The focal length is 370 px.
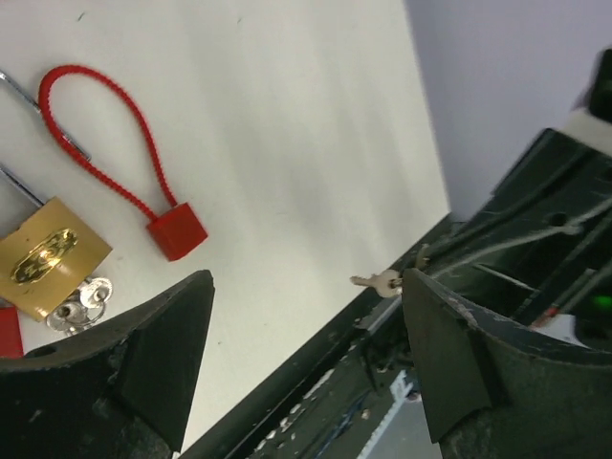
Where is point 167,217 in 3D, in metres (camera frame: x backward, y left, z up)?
(-0.257, 0.100, 0.008)

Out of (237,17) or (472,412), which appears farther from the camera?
(237,17)

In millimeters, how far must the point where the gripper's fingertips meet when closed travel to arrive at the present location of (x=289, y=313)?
222

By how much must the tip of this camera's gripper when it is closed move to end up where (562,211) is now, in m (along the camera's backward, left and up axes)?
(-0.033, -0.126, 0.028)

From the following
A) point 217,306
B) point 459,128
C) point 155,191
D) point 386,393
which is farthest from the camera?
point 459,128

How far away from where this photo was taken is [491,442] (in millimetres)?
76

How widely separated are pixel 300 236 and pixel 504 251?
0.220m

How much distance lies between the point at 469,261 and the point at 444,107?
1.833 feet

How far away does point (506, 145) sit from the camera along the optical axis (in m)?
0.621

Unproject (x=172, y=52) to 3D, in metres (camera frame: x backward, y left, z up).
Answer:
(-0.286, 0.108, 0.137)

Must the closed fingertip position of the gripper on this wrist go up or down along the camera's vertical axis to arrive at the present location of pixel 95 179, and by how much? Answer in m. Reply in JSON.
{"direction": "up", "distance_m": 0.051}

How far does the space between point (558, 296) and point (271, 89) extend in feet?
0.959

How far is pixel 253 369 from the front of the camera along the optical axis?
32.6cm

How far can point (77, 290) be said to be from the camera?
22.1 centimetres

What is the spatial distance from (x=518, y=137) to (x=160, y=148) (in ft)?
1.852

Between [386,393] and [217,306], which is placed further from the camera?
[386,393]

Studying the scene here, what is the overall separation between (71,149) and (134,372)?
193 millimetres

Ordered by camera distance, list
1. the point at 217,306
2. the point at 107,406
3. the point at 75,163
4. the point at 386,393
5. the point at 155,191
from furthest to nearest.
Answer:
1. the point at 386,393
2. the point at 217,306
3. the point at 155,191
4. the point at 75,163
5. the point at 107,406

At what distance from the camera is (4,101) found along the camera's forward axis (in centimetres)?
20.8

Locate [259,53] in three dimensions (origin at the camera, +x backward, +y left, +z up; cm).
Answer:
(-35.3, 5.0, 16.7)

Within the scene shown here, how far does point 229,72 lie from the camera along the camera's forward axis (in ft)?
1.064

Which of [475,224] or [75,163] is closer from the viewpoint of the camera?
[475,224]

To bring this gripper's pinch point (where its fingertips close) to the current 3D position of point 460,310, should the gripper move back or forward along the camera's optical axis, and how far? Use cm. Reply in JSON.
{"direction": "back", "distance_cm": 5.0}

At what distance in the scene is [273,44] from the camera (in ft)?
1.203

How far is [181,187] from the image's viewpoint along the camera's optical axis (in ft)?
0.935

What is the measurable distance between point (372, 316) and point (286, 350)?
14.9 cm

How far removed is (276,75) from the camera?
0.367m
